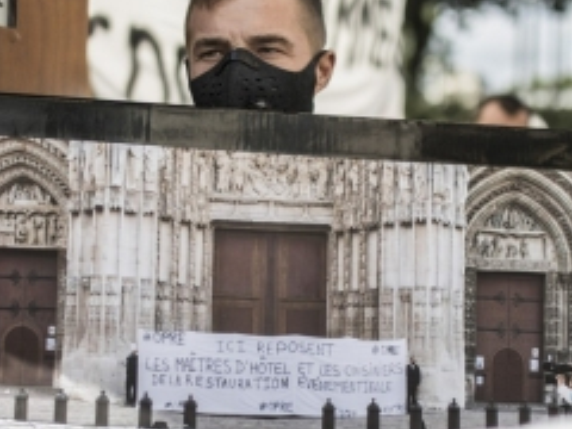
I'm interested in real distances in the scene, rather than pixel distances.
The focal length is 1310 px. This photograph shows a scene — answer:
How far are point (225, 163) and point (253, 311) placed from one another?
13 centimetres

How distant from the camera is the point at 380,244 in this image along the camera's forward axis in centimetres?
117

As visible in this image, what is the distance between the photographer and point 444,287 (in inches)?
46.9

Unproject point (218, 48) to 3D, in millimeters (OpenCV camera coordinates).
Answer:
(-90, -220, 1739)

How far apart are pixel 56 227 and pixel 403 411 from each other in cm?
35

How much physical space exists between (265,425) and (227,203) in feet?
0.64

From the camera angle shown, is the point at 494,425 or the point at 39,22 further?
the point at 39,22

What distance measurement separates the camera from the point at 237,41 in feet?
5.66

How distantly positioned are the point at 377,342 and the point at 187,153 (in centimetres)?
24

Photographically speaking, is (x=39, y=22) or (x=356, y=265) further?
(x=39, y=22)

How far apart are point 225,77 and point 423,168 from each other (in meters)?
0.44

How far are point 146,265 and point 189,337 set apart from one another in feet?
0.24

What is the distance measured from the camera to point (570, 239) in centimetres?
123

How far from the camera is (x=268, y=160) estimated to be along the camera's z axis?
3.82ft

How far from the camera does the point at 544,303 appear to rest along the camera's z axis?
1.22 m

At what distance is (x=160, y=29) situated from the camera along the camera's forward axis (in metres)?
3.46

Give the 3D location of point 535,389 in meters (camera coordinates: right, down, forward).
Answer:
(0.23, 0.16, 1.21)

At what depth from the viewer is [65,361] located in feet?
3.75

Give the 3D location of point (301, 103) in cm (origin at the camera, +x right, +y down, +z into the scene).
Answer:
(2, -14, 160)

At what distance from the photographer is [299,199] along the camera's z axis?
45.7 inches

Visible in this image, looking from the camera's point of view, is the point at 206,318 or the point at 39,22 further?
the point at 39,22
